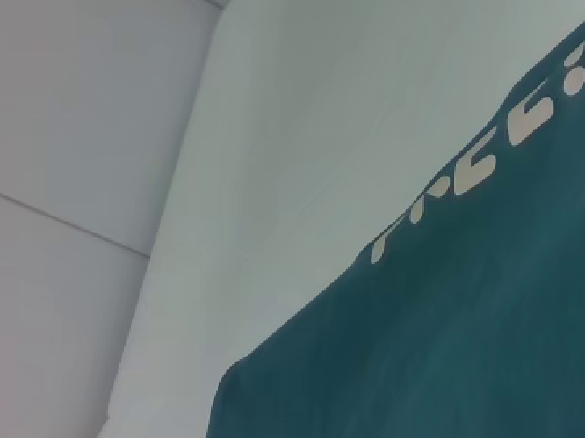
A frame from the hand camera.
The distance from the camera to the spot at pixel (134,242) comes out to 1135 mm.
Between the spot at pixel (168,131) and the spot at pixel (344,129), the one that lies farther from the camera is the spot at pixel (168,131).
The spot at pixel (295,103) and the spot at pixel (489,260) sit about 433 mm from each other.
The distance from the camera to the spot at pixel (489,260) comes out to 467 mm.
